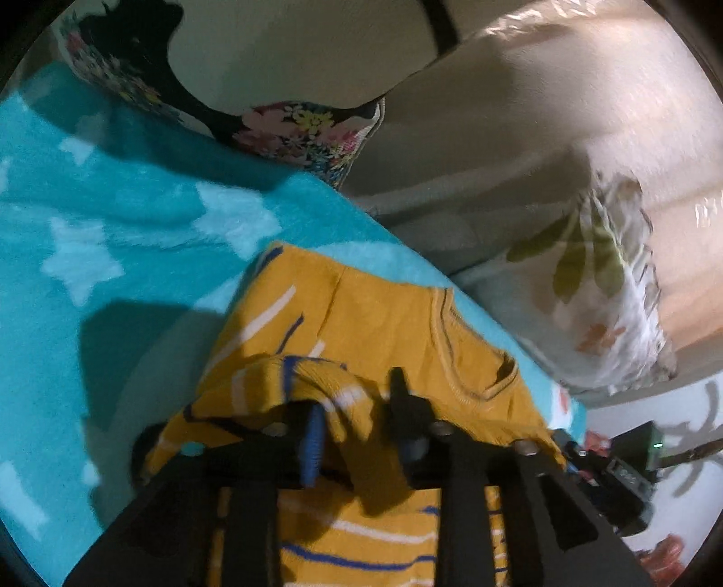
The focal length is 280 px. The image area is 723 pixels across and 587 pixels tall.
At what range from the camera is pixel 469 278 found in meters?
0.28

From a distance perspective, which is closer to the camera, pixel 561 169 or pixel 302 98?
pixel 302 98

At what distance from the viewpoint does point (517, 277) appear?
235mm

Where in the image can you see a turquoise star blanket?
[91, 253]

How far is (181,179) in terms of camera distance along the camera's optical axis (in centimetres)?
13.5

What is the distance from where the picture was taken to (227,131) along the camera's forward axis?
136 millimetres

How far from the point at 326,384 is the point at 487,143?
197 millimetres

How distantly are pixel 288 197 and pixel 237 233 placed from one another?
0.04 m

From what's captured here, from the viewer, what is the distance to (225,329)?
0.12m

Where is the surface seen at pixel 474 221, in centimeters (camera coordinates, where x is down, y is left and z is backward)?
(-7.6, -10.9, -24.0)

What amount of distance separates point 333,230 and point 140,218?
0.434 ft

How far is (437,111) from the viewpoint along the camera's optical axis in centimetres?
16.4

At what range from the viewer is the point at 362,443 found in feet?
0.32

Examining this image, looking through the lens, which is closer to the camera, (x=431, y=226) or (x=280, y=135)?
(x=280, y=135)

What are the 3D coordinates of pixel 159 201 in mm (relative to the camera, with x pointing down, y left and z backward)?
(-59, 118, -126)

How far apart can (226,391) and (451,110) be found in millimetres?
219

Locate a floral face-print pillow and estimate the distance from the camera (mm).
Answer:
(280, 68), 87 mm

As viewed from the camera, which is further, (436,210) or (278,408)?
(436,210)

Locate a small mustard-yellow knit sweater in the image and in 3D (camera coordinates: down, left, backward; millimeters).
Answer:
(384,325), at (16, -17, -181)

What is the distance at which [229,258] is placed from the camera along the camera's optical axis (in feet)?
0.49
